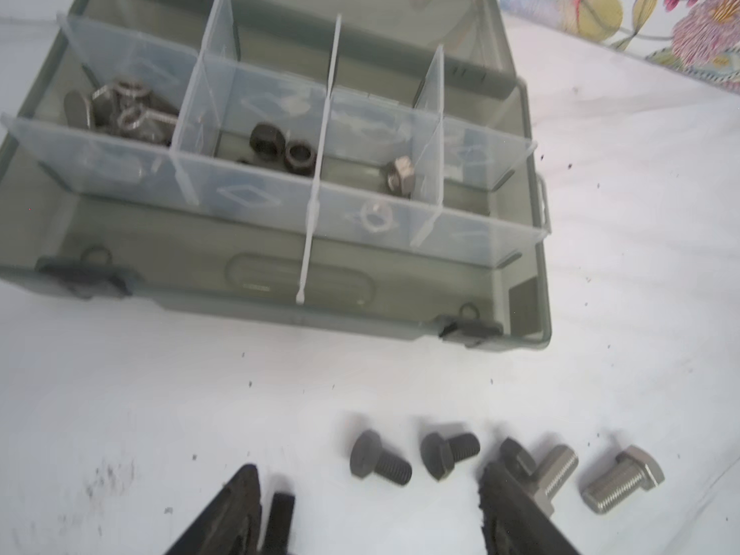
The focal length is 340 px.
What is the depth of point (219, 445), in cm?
18.8
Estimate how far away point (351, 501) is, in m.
0.195
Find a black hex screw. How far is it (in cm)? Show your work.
Position in the image: (372, 459)
Edge pixels: (351, 451), (406, 461)
Size in the image = √((406 − 351)² + (461 − 451)²) = 56 px
True size ≈ 3.3 cm
Distance from the camera = focal length × true size ÷ size in the image = 340 × 3.3 ÷ 56 = 20.0 cm
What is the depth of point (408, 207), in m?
0.195
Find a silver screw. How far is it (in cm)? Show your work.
Position in the image: (638, 471)
Edge pixels: (585, 502), (654, 459)
Size in the image = √((654 − 585)² + (502 − 459)²) = 81 px
True size ≈ 5.3 cm
Distance from the camera = focal length × true size ÷ size in the image = 340 × 5.3 ÷ 81 = 22.2 cm
